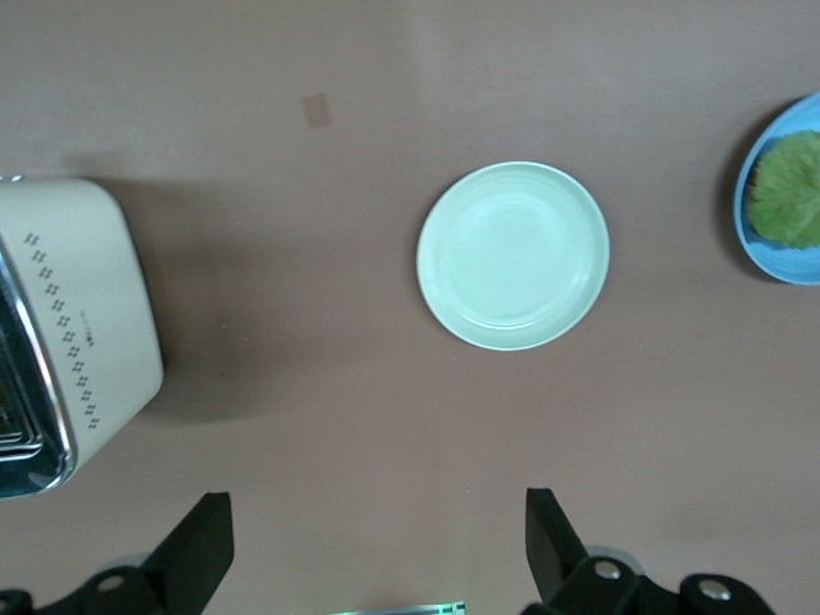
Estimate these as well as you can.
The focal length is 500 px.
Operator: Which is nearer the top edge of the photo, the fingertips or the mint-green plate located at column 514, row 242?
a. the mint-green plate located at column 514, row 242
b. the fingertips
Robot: a
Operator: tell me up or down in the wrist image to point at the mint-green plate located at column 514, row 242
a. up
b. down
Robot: a
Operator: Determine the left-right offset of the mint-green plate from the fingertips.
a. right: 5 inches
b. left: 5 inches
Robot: a
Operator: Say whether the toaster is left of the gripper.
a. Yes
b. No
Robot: a
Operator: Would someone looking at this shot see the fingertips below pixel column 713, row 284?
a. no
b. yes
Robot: b
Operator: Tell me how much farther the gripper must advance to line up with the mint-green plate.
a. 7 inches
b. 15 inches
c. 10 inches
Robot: b
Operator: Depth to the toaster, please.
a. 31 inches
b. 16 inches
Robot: b
